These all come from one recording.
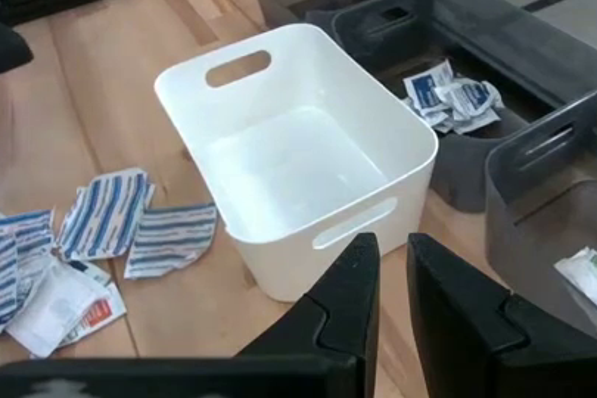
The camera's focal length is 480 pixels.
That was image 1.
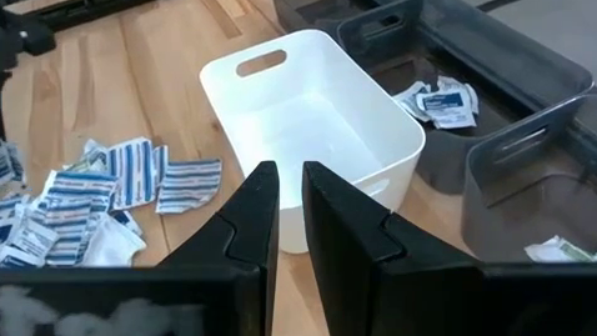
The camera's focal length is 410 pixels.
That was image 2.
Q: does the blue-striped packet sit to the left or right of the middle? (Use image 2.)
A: Left
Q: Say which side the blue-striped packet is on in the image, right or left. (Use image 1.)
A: Left
